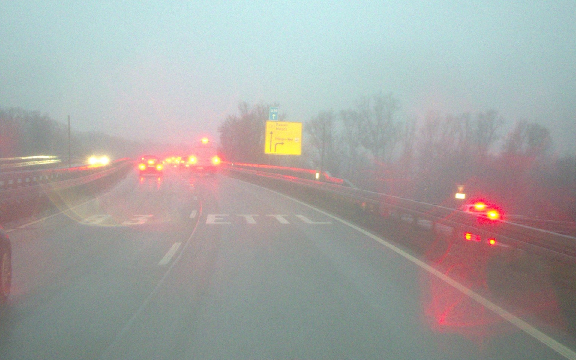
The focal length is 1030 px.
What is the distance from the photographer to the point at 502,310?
34.4 feet

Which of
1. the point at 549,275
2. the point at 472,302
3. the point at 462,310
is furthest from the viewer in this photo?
the point at 549,275

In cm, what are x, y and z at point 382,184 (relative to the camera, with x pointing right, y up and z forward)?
(647, -53, 6924)

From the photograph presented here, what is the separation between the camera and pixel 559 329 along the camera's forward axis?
9.09 m

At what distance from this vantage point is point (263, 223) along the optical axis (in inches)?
2730

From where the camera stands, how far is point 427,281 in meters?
13.5

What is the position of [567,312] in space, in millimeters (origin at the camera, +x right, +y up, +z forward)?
(2784, -1334, 10170)

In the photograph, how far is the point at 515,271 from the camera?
14.5 meters

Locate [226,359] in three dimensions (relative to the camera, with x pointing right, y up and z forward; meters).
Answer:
(-0.46, -1.41, 7.97)

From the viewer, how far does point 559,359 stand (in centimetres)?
817

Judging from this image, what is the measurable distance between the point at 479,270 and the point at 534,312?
3683 mm

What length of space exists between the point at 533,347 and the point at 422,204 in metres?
67.1

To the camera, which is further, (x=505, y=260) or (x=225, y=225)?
(x=225, y=225)

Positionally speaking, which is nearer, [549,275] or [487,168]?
[549,275]

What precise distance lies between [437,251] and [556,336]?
7176 mm

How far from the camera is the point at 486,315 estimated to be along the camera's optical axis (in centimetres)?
1046

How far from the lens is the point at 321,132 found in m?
69.4

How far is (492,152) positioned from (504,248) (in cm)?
5933

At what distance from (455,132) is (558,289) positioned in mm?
63650

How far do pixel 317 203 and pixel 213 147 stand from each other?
26.2 feet

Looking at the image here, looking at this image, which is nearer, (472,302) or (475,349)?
(475,349)

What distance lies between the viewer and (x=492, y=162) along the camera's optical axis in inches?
2947

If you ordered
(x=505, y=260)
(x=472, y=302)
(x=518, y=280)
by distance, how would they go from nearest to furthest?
(x=472, y=302), (x=518, y=280), (x=505, y=260)
